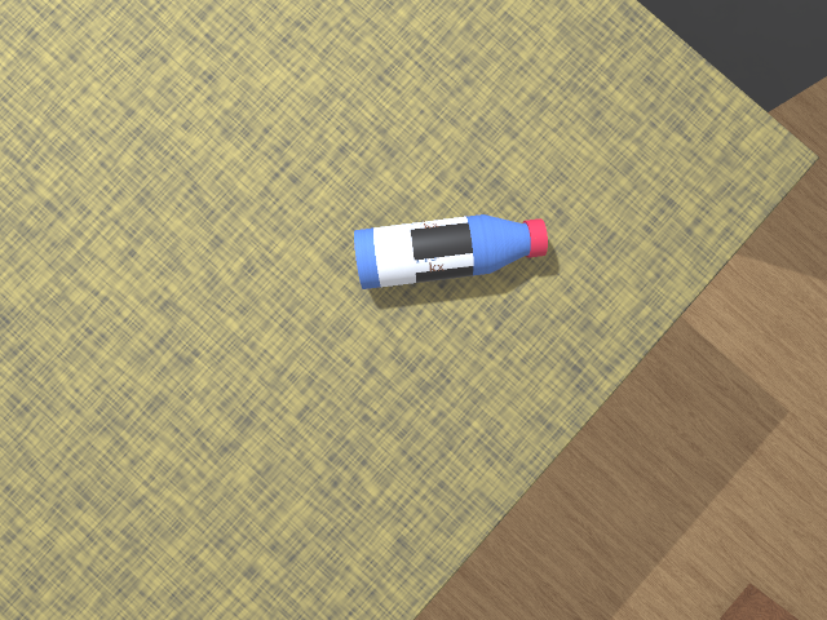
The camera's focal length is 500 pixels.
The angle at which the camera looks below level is 88°.
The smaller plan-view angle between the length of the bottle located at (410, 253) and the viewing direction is 82°.
